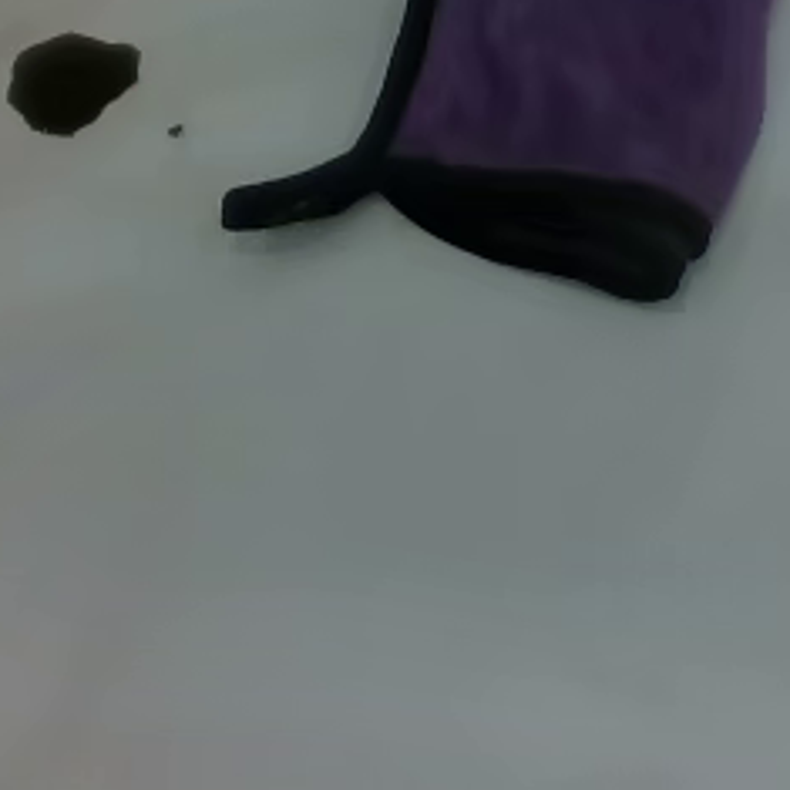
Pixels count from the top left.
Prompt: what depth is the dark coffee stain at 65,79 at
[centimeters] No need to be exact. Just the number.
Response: 61

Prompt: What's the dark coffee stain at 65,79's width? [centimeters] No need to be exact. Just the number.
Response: 3

